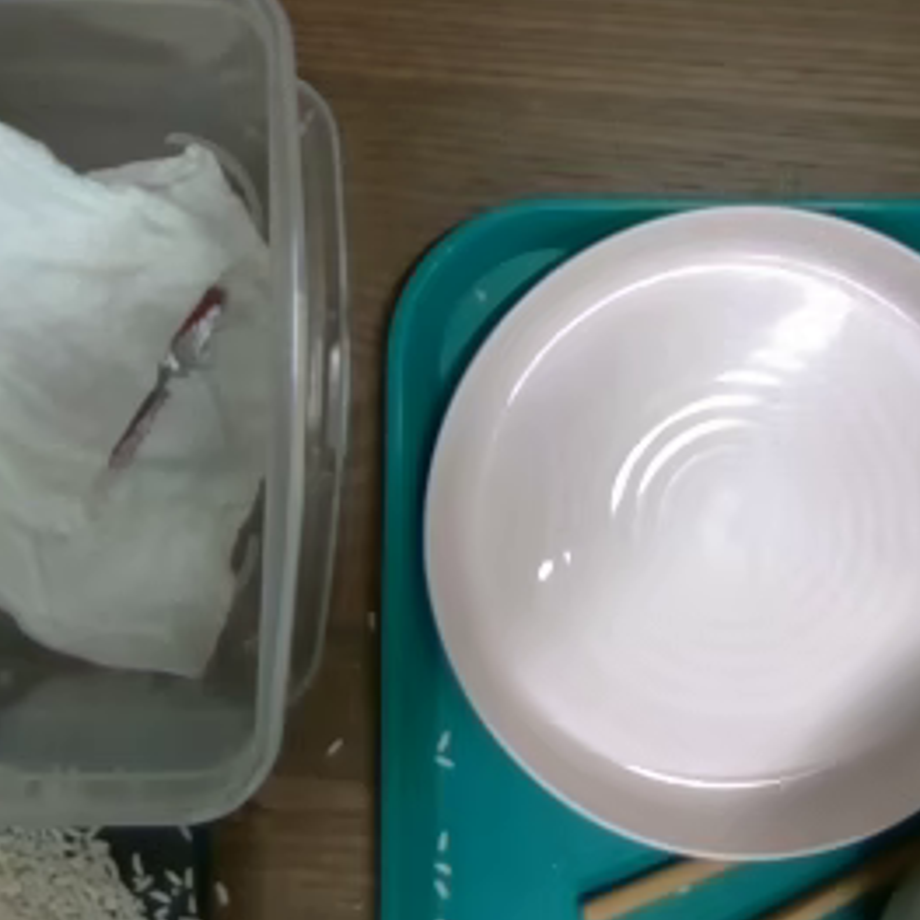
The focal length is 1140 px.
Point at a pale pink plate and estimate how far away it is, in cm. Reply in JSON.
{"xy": [746, 508], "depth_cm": 34.2}
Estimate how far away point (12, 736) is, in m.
0.29
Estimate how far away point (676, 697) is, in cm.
33.9
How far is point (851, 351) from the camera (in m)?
0.34
